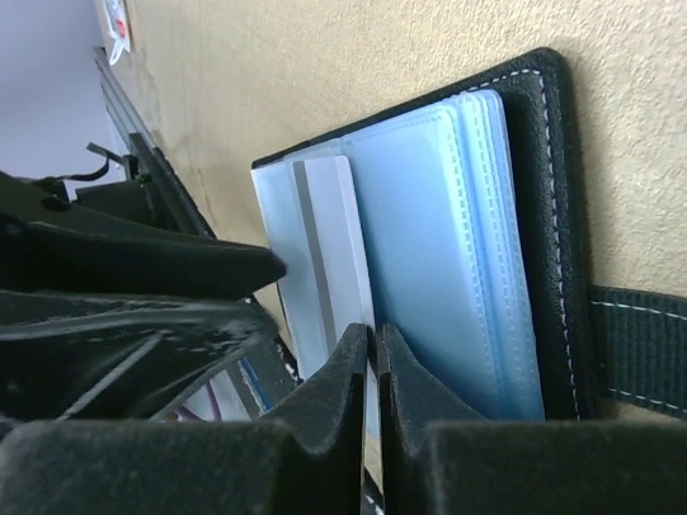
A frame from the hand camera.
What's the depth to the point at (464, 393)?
About 4.6 inches from the camera.

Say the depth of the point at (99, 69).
About 24.7 inches from the camera.

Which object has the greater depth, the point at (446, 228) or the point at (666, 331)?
The point at (446, 228) is farther.

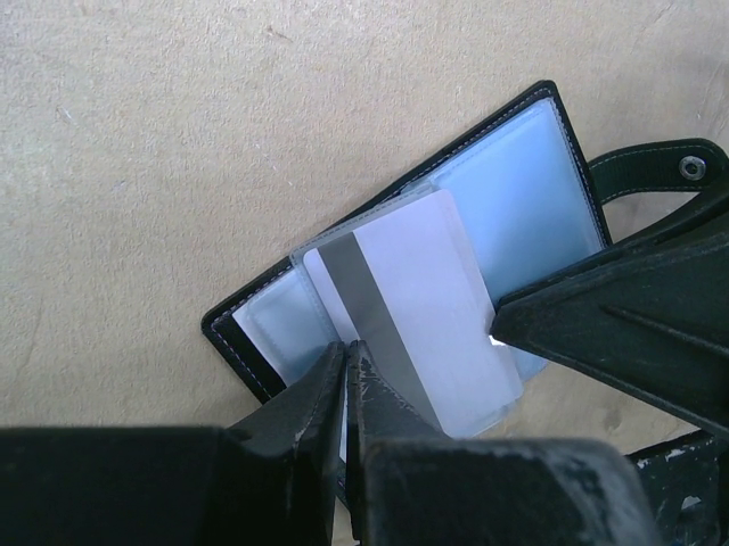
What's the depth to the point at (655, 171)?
About 6.9 inches from the camera.

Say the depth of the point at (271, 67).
About 5.2 inches from the camera.

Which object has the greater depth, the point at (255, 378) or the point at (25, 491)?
The point at (255, 378) is farther.

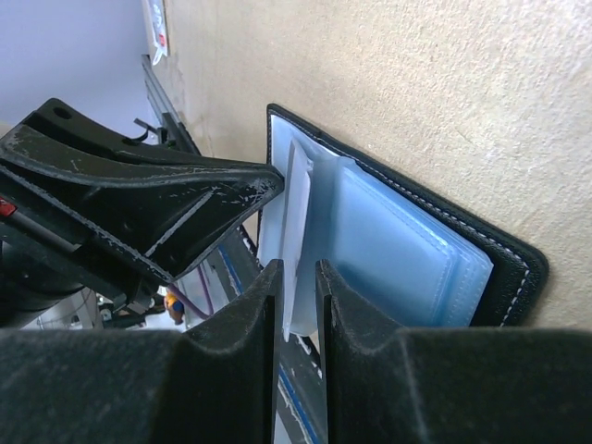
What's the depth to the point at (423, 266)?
About 4.2 inches from the camera.

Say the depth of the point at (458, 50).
About 3.6 inches from the camera.

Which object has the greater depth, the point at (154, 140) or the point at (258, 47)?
The point at (154, 140) is farther.

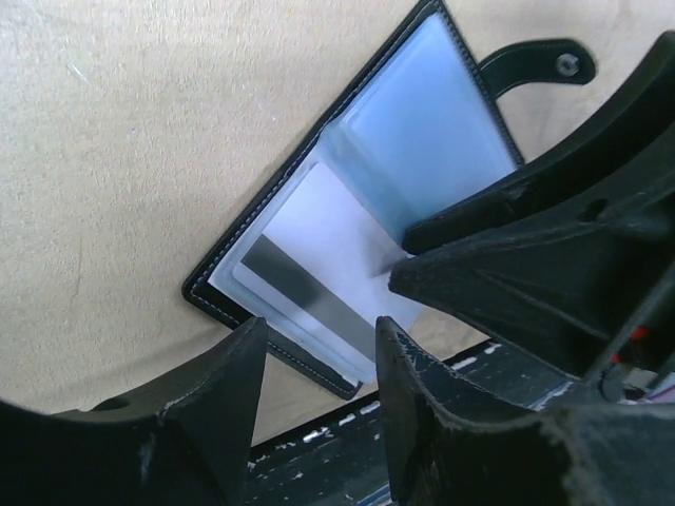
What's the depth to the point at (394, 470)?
About 3.6 inches from the camera.

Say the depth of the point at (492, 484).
About 1.8 inches from the camera.

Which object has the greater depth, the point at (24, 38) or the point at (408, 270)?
The point at (408, 270) is farther.

